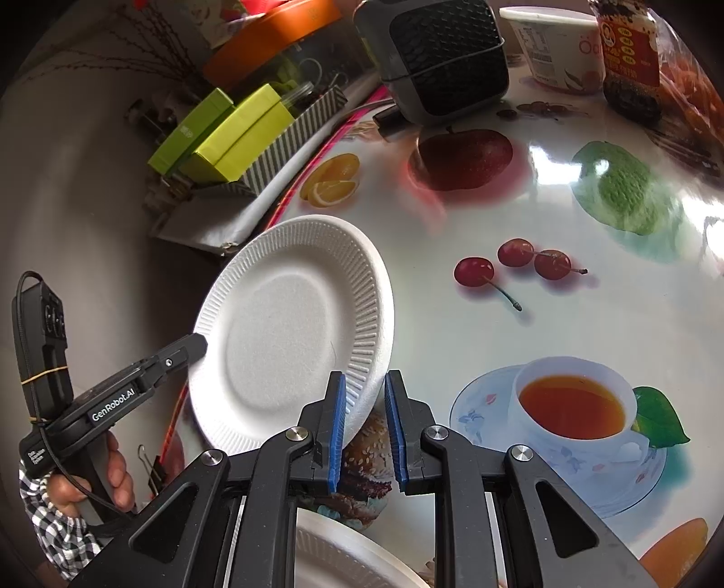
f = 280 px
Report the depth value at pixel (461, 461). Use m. 0.06 m from the camera.
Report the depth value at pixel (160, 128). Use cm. Around 57 cm.
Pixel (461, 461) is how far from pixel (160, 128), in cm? Estimated: 103 cm.
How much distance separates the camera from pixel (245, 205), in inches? Roughly 13 in.
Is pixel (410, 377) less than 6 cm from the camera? No.
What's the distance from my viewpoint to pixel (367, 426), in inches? Depth: 5 in.
